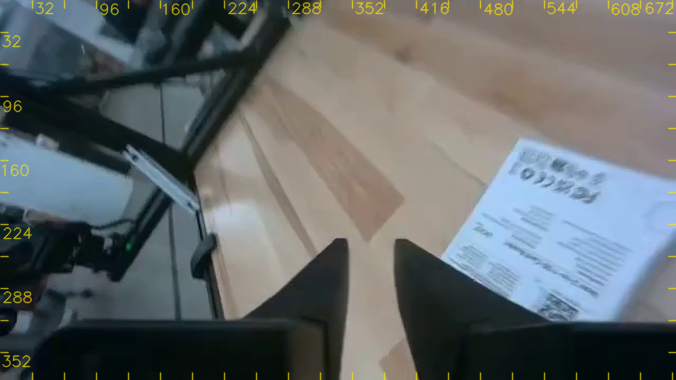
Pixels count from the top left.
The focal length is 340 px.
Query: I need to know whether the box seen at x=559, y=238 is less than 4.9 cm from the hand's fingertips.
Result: no
